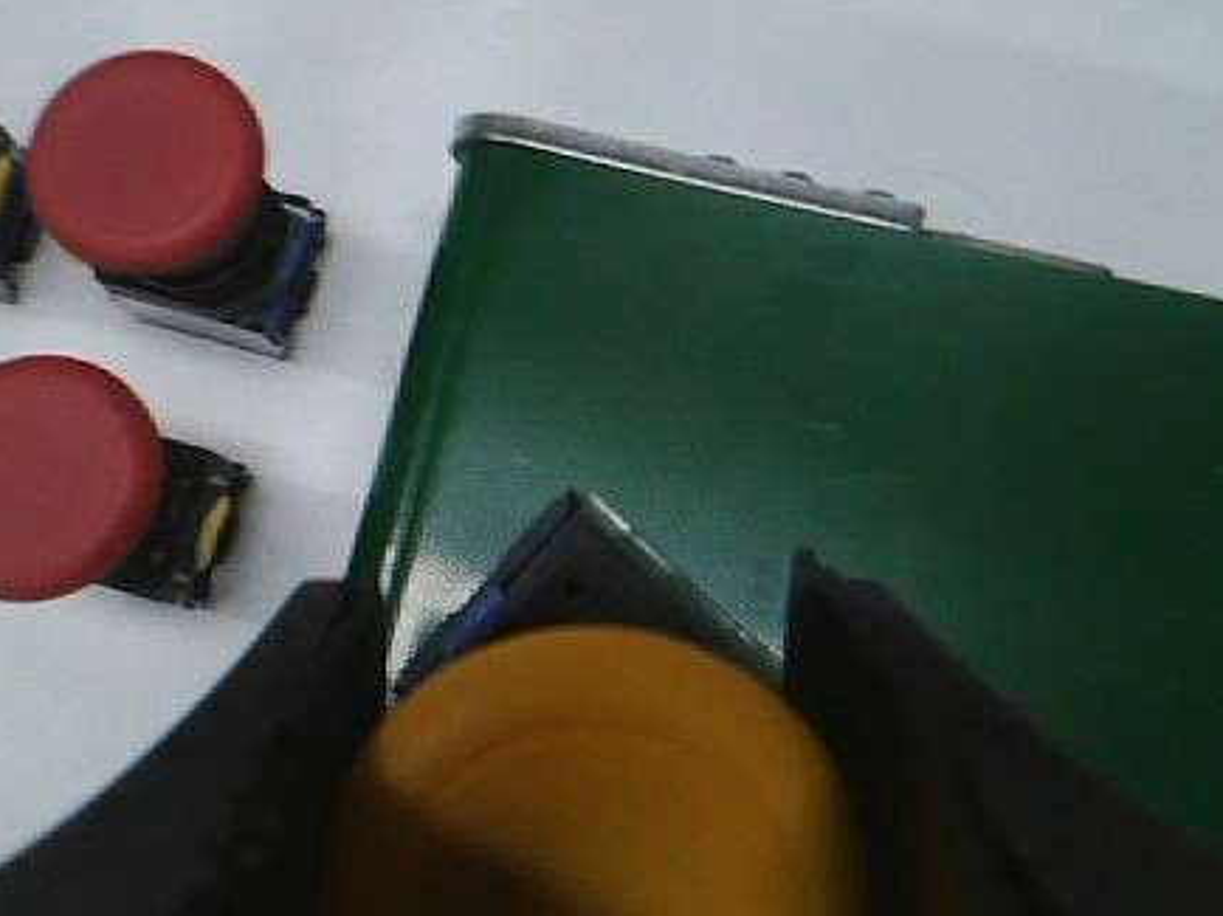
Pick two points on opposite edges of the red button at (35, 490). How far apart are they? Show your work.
Physical span ≈ 3.7 cm
Edges: (35, 356), (35, 598)
Span in the image = 598 − 356 = 242 px
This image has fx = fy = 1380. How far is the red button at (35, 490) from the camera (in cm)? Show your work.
Distance from the camera = focal length × physical span ÷ span in the image = 1380 × 3.7 ÷ 242 = 21.1 cm
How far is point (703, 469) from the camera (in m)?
0.223
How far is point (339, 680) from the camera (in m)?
0.107
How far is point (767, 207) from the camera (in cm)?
23.2
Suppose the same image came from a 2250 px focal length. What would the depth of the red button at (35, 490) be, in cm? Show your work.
Distance from the camera = focal length × physical span ÷ span in the image = 2250 × 3.7 ÷ 242 = 34.4 cm
